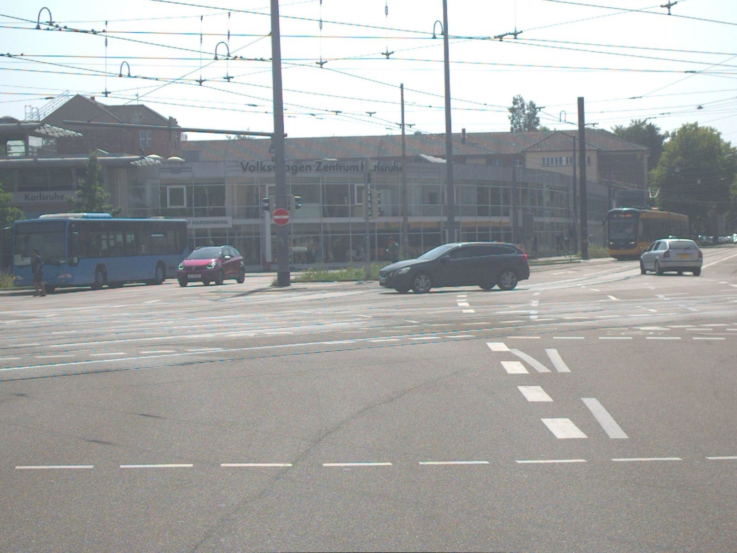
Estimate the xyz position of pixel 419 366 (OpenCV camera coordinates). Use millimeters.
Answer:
(624, 1097, 19398)

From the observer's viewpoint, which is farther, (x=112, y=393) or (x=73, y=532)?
(x=112, y=393)

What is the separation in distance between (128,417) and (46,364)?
6.31m

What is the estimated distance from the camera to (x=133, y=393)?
53.6 ft

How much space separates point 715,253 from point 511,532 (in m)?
54.4

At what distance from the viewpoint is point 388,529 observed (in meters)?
8.67

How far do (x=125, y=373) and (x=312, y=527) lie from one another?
408 inches

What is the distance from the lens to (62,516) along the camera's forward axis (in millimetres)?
9029

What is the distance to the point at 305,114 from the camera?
55421mm

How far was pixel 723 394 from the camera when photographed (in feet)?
53.2

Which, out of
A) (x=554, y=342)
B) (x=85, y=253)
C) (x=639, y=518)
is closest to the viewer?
(x=639, y=518)

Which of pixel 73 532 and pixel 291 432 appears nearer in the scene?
pixel 73 532

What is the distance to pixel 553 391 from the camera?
16.7 m

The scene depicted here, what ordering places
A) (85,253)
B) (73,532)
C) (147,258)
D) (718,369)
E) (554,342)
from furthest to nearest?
(147,258), (85,253), (554,342), (718,369), (73,532)

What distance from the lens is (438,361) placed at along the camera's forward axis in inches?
786

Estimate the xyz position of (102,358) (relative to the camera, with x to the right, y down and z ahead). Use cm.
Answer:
(-355, 108, 2103)

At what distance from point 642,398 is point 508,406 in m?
1.62

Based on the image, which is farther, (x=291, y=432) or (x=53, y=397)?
(x=53, y=397)

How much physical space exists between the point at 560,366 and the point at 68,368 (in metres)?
5.98

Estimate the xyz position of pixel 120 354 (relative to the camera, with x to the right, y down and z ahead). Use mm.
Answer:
(-3426, 1068, 21826)

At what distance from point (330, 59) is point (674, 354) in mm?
14210

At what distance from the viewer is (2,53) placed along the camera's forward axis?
30.4 metres

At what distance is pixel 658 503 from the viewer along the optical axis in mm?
9629
